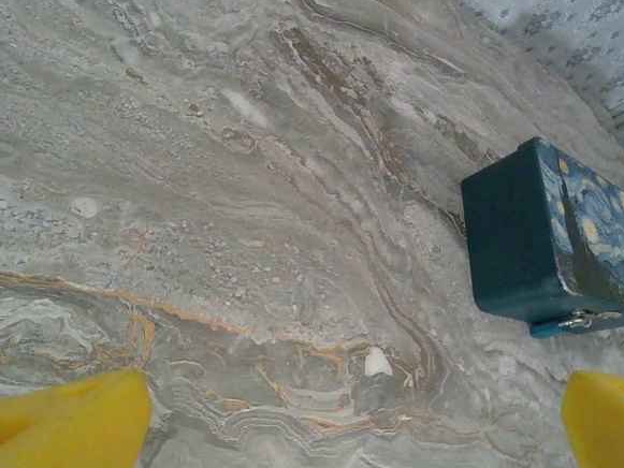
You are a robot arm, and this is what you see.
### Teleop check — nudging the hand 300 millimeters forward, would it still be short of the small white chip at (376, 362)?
no

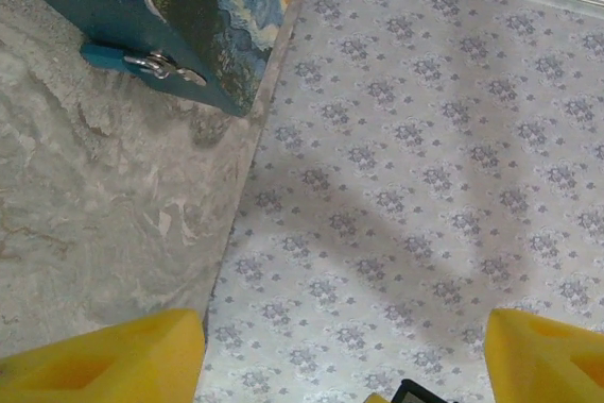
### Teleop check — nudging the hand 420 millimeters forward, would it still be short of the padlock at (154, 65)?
no

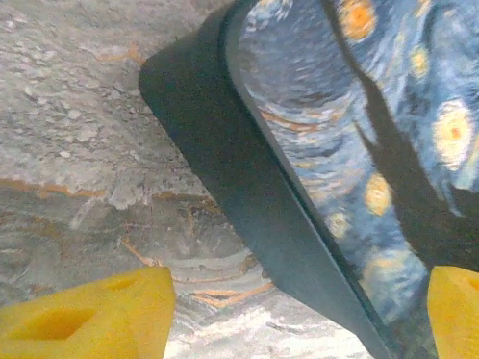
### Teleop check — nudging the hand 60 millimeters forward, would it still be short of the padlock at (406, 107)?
no

